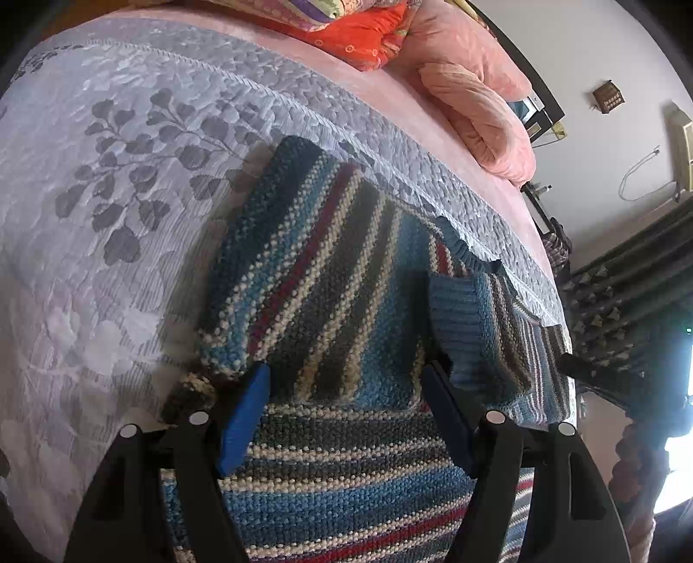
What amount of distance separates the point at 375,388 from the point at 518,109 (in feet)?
5.527

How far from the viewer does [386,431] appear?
0.480 feet

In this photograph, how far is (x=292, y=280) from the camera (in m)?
0.129

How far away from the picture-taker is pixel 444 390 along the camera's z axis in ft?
0.300

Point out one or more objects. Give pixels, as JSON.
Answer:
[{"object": "grey leaf-patterned quilted bedspread", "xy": [108, 182]}]

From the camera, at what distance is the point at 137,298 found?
0.320 ft

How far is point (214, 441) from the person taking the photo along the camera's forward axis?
0.064m

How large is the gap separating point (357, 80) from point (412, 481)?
57.8 cm

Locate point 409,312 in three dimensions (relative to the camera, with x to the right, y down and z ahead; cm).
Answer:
(4.1, 1.1, 16.7)

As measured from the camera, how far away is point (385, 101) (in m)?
0.398

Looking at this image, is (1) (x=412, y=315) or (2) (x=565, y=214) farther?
(2) (x=565, y=214)

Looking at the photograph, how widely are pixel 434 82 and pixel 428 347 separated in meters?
0.738

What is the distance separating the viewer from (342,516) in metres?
0.108

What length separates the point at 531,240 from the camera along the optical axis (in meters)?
0.650

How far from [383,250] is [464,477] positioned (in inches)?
7.64

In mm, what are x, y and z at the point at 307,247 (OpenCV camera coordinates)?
(-21, -26, 142)

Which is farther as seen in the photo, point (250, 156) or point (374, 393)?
point (250, 156)

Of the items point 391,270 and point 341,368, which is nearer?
point 341,368
